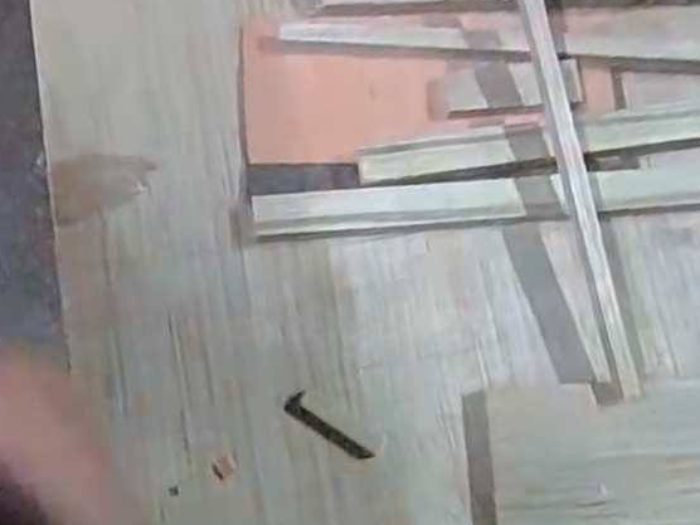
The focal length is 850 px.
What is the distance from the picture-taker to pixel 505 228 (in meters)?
0.611

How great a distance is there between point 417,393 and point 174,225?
210 millimetres

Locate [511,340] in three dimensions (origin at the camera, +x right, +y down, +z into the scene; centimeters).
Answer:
(11.3, 5.5, 59.8)

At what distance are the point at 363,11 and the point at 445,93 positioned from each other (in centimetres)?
9.1

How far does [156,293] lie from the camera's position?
0.602 m

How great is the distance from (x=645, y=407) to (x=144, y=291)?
0.353m

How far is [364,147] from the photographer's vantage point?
622 millimetres

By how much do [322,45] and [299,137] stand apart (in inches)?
2.94

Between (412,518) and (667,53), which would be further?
(667,53)

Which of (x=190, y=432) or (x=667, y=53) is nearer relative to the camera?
(x=190, y=432)

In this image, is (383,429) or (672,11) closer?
(383,429)

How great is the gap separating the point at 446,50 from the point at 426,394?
0.257 metres

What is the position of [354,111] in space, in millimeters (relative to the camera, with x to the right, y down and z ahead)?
(3, -111, 633)

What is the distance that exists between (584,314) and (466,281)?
0.277ft

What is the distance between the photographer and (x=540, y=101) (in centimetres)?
62.9

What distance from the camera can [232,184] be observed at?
0.622 metres

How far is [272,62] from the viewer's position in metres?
0.645

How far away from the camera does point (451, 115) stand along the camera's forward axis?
24.88 inches

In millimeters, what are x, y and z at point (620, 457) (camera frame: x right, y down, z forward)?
(180, 130, 569)

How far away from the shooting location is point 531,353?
23.39 inches

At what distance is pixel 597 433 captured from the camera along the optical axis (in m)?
0.574
